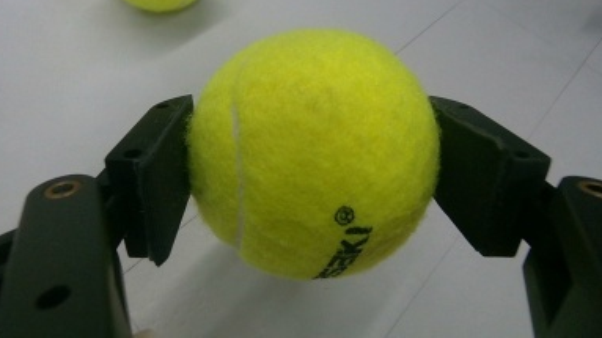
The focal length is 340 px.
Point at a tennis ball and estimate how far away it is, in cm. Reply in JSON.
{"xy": [312, 135], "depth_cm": 7.6}
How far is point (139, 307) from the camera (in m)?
0.12
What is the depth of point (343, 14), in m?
0.23
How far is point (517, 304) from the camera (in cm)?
14.3
